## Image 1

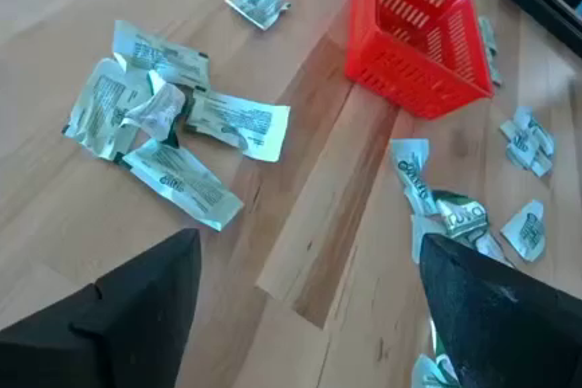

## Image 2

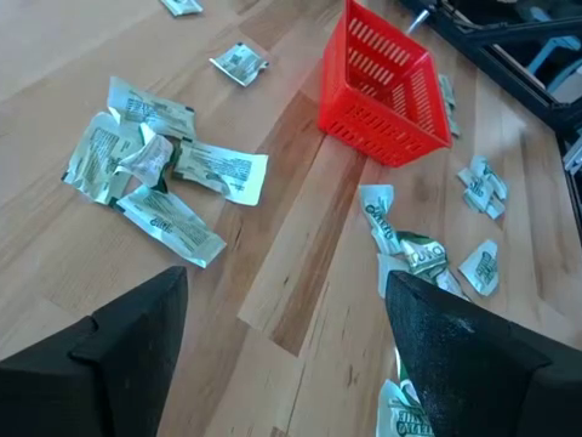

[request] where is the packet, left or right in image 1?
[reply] left
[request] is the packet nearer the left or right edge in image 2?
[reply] left
